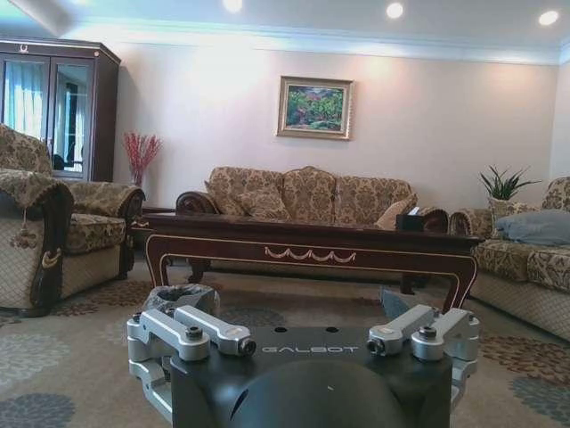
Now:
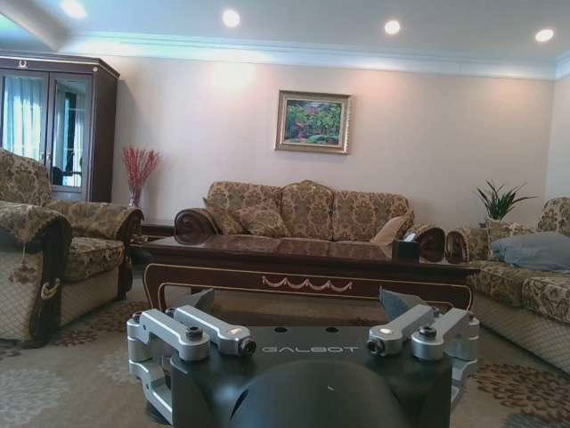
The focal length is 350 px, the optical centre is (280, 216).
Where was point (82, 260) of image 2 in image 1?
[83, 232]
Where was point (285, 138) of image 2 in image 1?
[287, 124]
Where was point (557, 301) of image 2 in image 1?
[564, 271]
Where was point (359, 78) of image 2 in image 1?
[361, 63]
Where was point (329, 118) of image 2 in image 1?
[331, 104]
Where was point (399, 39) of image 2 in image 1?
[401, 24]
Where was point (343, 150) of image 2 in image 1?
[345, 136]
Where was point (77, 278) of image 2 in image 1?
[79, 250]
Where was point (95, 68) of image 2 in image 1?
[97, 52]
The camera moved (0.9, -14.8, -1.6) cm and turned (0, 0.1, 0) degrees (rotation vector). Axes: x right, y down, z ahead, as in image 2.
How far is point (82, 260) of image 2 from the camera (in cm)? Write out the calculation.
Match in image 1: (83, 232)
Lens distortion: small
Without the rotation = (83, 232) rotated by (0, -0.1, 0) degrees = (82, 232)
Disparity in y = 232 - 260 = -28 px
Pixels from centre = 232 - 216 = 16 px
Depth = (focal length * move down - pixels from centre * move ahead) / disparity = (350 * (-14.8) - 16 * (-1.6)) / (-28) = (-5180 - (-25.6)) / (-28) = -5154.4 / (-28) = 184.1 cm
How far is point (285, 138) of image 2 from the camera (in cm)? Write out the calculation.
Match in image 1: (287, 124)
Lens distortion: small
Without the rotation = (287, 124) rotated by (0, -0.1, 0) degrees = (286, 124)
Disparity in y = 124 - 138 = -14 px
Pixels from centre = 124 - 216 = -92 px
Depth = (focal length * move down - pixels from centre * move ahead) / disparity = (350 * (-14.8) - (-92) * (-1.6)) / (-14) = (-5180 - 147.2) / (-14) = -5327.2 / (-14) = 380.5 cm
